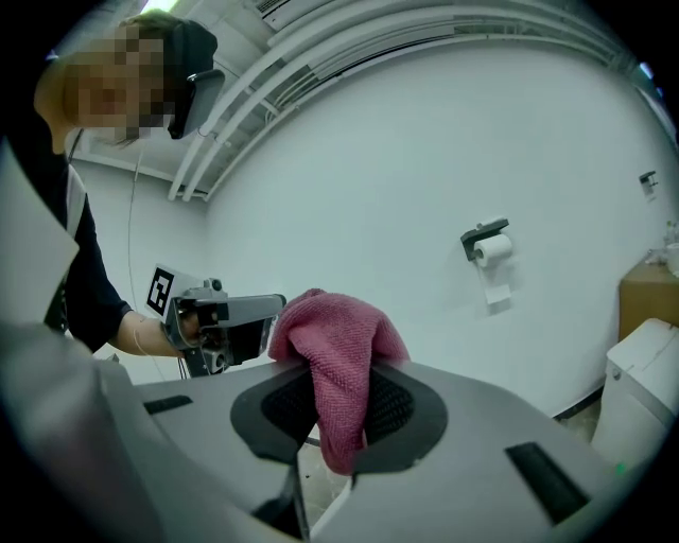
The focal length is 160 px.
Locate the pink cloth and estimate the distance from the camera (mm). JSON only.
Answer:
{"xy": [337, 333], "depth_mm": 91}

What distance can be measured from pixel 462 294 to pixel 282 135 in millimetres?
1635

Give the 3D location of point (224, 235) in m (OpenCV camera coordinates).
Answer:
(-1.158, -0.360, 1.340)

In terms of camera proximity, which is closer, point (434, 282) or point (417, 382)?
point (417, 382)

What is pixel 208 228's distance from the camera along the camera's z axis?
5.122ft

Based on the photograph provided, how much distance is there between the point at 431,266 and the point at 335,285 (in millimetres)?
443

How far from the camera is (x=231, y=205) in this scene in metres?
1.31

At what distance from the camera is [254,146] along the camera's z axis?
1.22 meters

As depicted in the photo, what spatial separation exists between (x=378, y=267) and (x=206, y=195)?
2162mm

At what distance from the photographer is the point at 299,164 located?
36.57 inches

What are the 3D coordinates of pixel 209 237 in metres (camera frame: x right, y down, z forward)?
(-1.554, -0.417, 1.531)

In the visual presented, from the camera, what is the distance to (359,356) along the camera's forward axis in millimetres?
84

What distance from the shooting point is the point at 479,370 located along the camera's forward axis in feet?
1.58

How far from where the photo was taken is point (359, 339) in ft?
0.29

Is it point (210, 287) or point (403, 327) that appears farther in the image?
point (403, 327)

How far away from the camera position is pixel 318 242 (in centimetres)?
83.8

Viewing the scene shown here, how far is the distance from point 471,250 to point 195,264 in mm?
2274
